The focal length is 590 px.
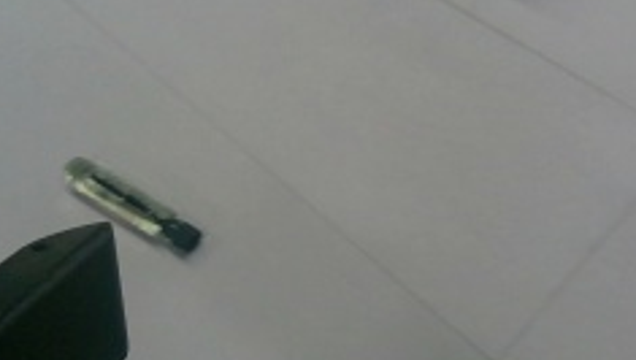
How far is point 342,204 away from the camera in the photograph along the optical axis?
0.596ft

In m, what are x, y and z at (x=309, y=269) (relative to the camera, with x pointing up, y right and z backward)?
(-0.026, -0.002, -0.172)

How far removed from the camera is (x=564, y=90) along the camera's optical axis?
191 mm

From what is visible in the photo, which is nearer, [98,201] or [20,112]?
[98,201]

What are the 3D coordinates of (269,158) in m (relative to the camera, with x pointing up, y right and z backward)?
(0.007, -0.015, -0.194)

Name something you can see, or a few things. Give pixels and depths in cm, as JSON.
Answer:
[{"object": "small dark stick", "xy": [133, 201], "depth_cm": 18.7}]

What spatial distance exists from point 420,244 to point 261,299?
0.161 feet

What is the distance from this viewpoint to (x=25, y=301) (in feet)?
0.227

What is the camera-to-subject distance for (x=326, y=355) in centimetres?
15.9

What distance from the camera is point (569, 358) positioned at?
0.486 ft

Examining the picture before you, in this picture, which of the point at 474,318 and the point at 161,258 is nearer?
the point at 474,318

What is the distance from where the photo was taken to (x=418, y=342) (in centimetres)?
15.7

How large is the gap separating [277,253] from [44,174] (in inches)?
3.46

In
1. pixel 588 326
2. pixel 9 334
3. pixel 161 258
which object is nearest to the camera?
pixel 9 334

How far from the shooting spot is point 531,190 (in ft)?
0.573

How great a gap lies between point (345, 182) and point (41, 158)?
0.106 metres

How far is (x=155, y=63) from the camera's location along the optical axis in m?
0.224
